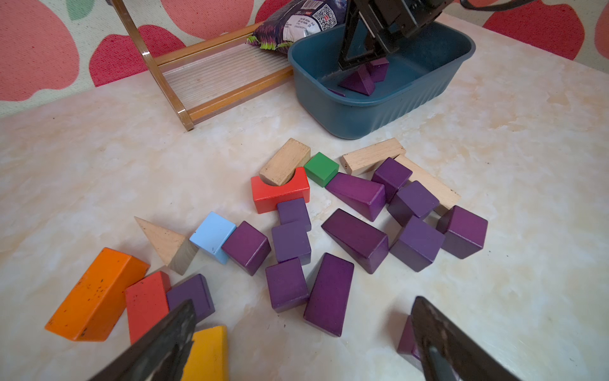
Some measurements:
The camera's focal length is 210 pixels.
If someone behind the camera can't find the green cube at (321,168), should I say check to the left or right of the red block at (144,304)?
right
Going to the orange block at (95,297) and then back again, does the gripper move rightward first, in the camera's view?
no
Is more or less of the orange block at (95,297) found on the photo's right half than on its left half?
less
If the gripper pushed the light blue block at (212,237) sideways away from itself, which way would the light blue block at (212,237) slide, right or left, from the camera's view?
left
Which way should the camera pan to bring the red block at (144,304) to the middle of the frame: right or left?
left
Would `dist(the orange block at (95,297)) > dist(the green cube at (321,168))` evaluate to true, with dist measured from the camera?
no
